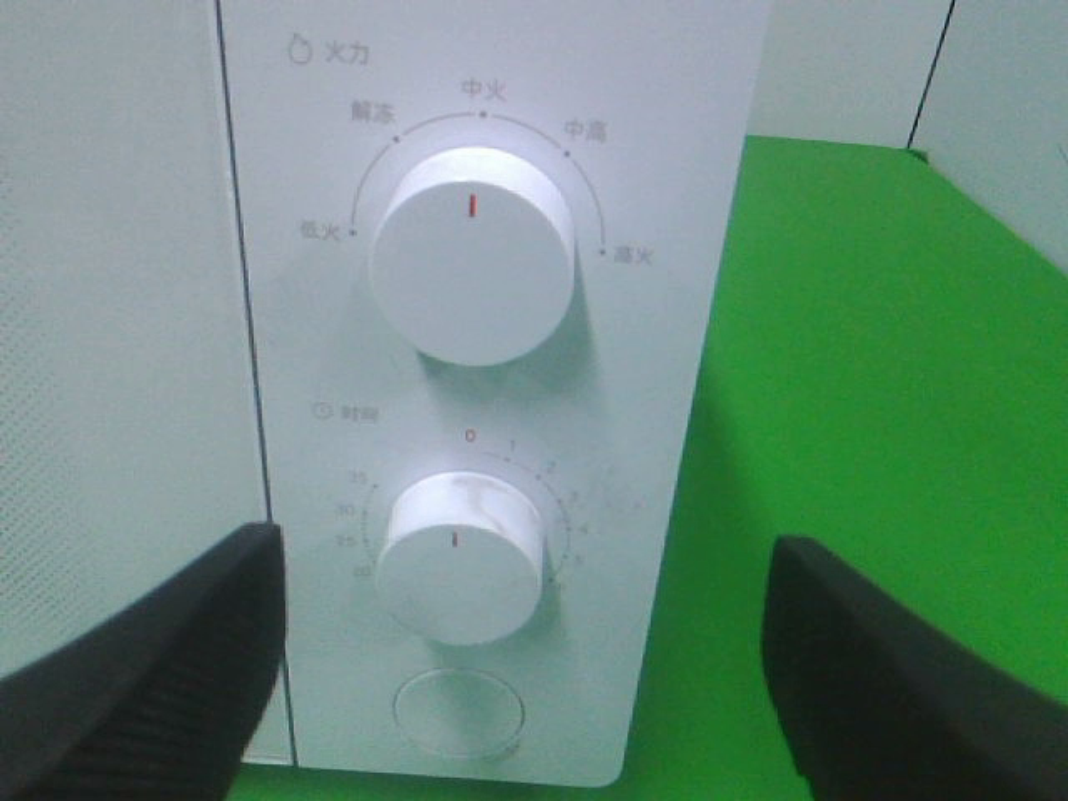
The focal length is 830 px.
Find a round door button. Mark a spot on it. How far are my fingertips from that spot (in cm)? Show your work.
Where the fingertips would meet: pixel (536, 585), depth ≈ 12.0 cm
Round door button: pixel (454, 710), depth ≈ 22.2 cm
Ahead = object depth − fingertip depth = 22.2 − 12.0 = 10.2 cm
Right of the fingertips ≈ -2.2 cm
Down from the fingertips ≈ 5.9 cm
Total distance = √(ahead² + right² + down²) = √(10.2² + (-2.2)² + 5.9²) = 12.0 cm
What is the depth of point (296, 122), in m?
0.151
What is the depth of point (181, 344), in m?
0.173
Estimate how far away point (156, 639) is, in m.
0.082
